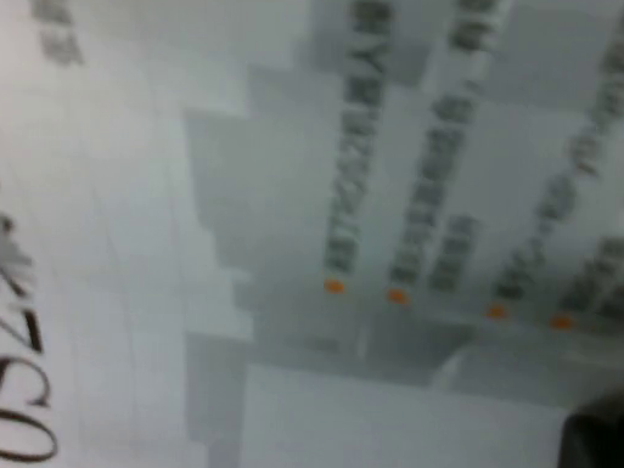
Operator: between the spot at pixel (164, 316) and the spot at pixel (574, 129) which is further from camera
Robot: the spot at pixel (164, 316)
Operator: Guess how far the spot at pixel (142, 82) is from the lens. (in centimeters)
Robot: 8.9 centimeters
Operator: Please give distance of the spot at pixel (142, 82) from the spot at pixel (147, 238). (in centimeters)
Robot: 2.4 centimeters
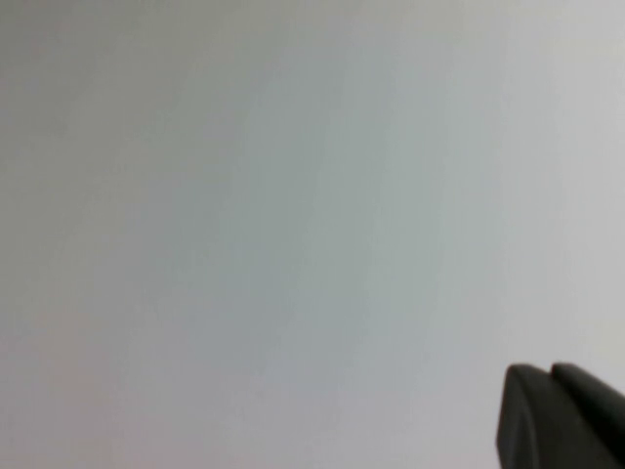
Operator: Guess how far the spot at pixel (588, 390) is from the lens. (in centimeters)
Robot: 10.1 centimeters
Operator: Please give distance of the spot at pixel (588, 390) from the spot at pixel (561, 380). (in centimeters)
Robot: 0.5 centimeters
